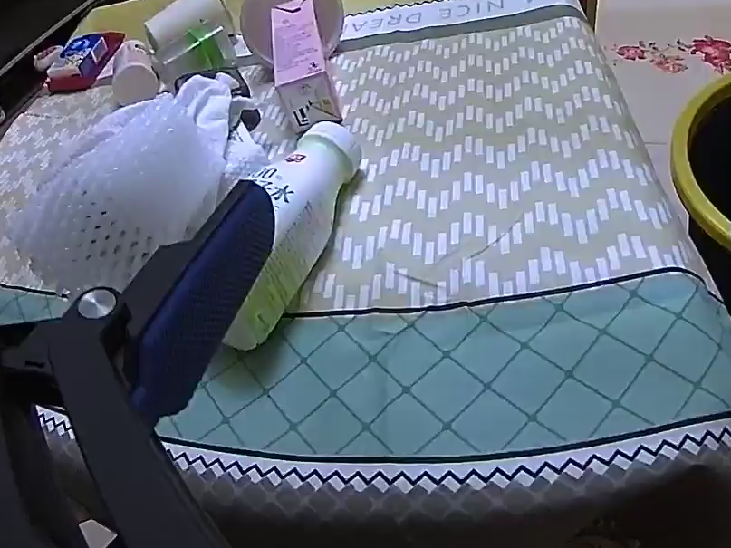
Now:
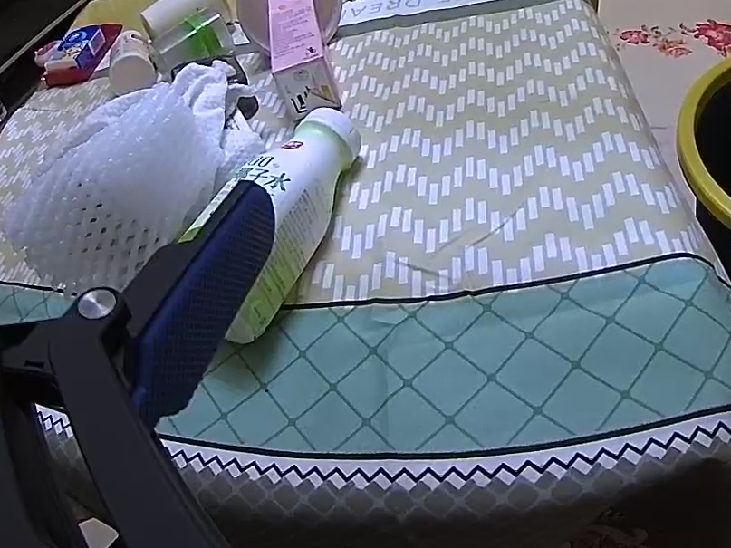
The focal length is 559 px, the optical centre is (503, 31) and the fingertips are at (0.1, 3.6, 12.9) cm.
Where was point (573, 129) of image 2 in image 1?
[569, 145]
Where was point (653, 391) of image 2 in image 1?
[643, 400]
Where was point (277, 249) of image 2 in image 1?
[279, 255]
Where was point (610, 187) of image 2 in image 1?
[604, 202]
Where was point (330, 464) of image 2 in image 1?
[330, 467]
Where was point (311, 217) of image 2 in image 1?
[313, 229]
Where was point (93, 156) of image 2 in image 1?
[99, 165]
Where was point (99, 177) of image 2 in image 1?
[104, 185]
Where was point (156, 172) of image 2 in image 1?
[160, 181]
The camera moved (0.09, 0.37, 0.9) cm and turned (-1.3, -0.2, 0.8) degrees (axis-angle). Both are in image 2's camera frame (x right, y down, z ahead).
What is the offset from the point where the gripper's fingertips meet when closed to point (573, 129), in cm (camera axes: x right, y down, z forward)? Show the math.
Match in image 1: (569, 145)
Lens distortion: small
Without the rotation = (569, 145) rotated by (1.3, 0.2, -0.8) degrees = (572, 131)
Disparity in y = 131 - 129 = 2 px, too small to triangulate
Estimated depth ≈ 34.6 cm
Right of the camera = (x - centre x) · depth / focal length = (573 - 503) · 34.6 / 559 = 4.3 cm
Down from the camera = (y - centre y) · depth / focal length = (129 - 31) · 34.6 / 559 = 6.1 cm
From the fingertips = (right, down, depth) - fingertips = (4.3, 6.1, 34.6) - (0.1, 3.6, 12.9) = (4.2, 2.5, 21.7) cm
Between the fingers? no
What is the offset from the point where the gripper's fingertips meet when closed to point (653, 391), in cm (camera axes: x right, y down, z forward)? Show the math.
Match in image 1: (643, 400)
Lens distortion: too large to triangulate
Estimated depth ≈ 19.3 cm
Right of the camera ≈ 6.3 cm
Down from the camera ≈ 15.1 cm
From the fingertips = (right, down, depth) - fingertips = (6.3, 15.1, 19.3) - (0.1, 3.6, 12.9) = (6.2, 11.5, 6.4) cm
Between the fingers? no
